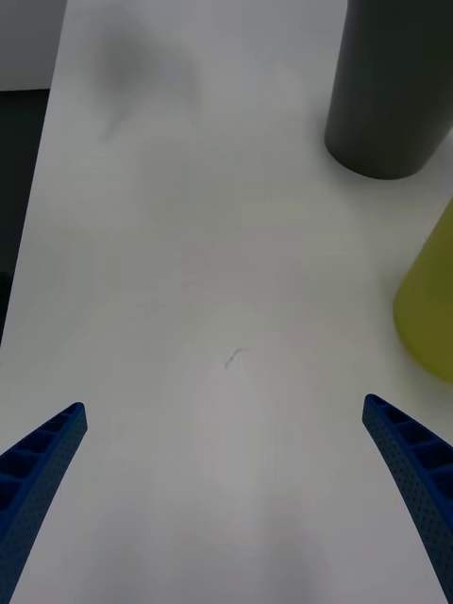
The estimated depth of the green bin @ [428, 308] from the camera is 0.341 m.
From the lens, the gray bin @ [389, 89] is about 0.403 m away.
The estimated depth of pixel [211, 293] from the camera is 0.422 m.
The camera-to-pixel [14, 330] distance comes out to 0.384 m.
